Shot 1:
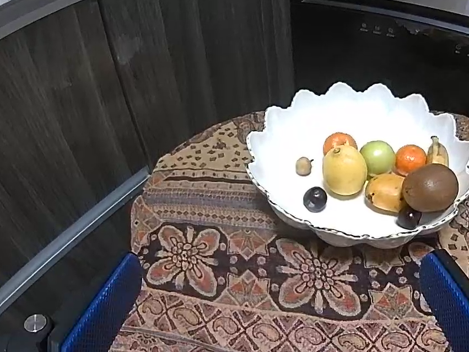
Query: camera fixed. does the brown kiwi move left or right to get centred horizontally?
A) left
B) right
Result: A) left
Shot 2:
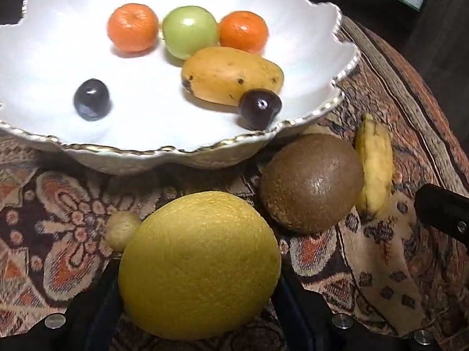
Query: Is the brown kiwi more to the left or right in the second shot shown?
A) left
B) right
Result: B) right
